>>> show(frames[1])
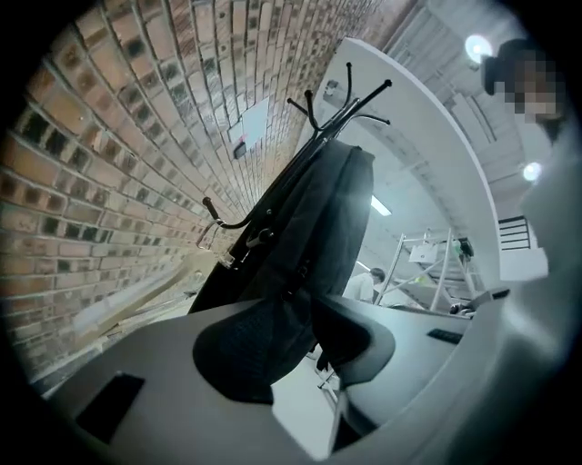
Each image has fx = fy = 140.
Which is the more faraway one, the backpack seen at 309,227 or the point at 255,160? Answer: point at 255,160
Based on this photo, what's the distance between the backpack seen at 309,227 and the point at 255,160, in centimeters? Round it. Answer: 105
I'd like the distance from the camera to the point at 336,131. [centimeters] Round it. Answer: 32
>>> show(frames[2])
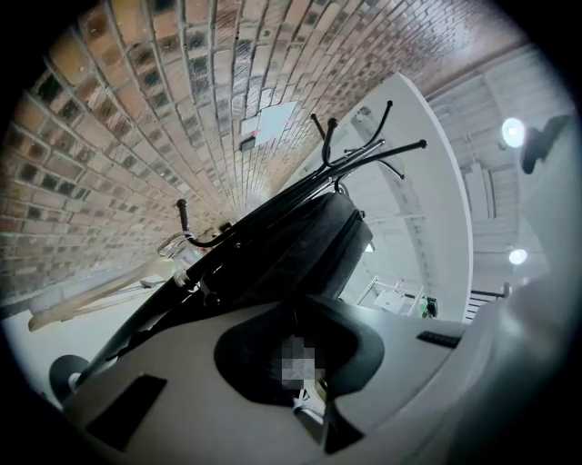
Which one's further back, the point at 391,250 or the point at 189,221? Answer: point at 391,250
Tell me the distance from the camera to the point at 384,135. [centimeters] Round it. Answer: 115
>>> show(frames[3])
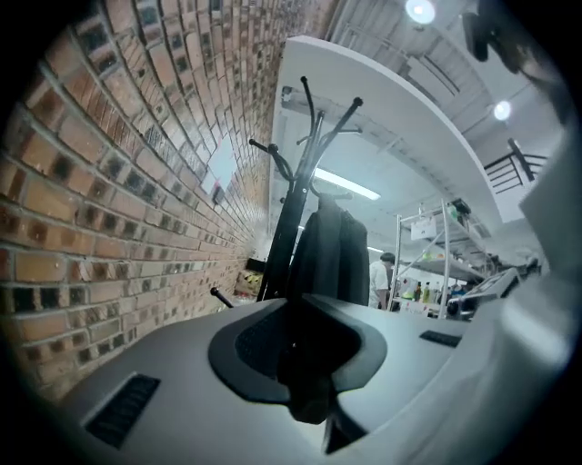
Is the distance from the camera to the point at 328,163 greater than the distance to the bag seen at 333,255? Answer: Yes.
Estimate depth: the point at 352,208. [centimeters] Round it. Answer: 339
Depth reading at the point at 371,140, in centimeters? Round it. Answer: 139
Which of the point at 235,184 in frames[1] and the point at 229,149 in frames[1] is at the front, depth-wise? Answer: point at 229,149 in frames[1]
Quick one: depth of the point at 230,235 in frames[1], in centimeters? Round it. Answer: 170
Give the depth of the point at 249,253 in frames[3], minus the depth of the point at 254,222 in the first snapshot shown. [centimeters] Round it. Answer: 229
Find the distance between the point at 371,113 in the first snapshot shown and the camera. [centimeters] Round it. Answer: 113
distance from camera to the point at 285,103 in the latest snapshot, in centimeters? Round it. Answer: 123
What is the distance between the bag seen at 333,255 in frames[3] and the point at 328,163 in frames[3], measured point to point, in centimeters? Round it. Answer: 229
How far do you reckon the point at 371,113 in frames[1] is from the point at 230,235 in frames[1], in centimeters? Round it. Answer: 228
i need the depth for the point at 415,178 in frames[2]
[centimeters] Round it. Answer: 118
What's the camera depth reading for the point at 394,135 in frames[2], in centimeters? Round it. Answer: 106
